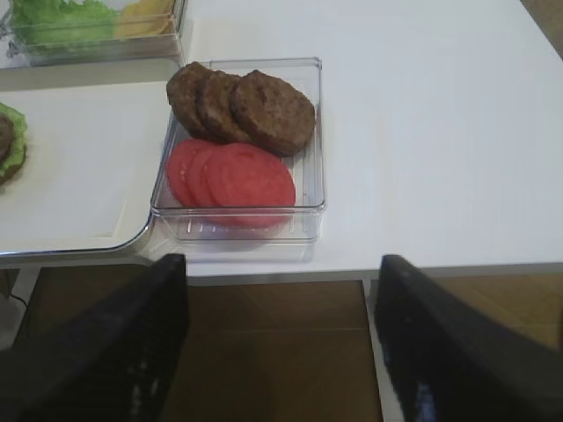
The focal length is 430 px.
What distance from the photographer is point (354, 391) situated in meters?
0.929

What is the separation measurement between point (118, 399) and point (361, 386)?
0.957m

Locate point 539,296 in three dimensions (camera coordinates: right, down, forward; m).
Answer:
(0.637, 0.247, 1.079)

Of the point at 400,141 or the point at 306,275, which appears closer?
the point at 306,275

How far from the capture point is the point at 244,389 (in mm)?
959

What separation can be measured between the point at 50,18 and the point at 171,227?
0.336m

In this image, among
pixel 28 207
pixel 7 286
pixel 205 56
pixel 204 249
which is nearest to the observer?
pixel 204 249

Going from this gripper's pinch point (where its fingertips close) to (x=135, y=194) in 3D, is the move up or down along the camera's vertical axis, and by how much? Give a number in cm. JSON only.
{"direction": "up", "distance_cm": 2.8}

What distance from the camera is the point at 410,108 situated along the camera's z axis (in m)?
0.450

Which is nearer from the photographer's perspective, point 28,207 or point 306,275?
point 306,275

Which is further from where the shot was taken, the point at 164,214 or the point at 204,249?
the point at 204,249

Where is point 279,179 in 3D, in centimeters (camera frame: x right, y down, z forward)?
(-0.4, -1.6, 37.6)

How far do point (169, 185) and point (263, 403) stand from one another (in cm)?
74.6

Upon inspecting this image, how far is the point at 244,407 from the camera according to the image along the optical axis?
0.935m

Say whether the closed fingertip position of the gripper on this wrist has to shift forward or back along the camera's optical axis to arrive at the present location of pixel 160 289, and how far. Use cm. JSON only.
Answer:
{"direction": "back", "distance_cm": 2.5}

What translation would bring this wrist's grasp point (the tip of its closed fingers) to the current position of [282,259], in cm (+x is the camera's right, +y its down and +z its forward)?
(0.0, 2.5, 22.2)

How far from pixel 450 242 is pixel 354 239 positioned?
0.252 feet

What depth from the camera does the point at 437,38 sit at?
1.726 feet

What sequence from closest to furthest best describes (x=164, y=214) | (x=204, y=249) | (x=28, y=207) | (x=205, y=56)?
(x=164, y=214), (x=204, y=249), (x=28, y=207), (x=205, y=56)

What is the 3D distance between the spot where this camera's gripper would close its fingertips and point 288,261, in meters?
0.222

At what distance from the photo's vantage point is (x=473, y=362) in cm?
6.6

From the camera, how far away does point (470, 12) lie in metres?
0.557

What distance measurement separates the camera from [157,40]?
47.5 cm

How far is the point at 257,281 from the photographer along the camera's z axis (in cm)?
34.6

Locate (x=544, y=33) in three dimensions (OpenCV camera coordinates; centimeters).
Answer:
(31.3, -19.7, 52.0)

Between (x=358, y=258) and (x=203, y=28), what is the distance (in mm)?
388

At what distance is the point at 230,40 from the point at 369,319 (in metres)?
0.738
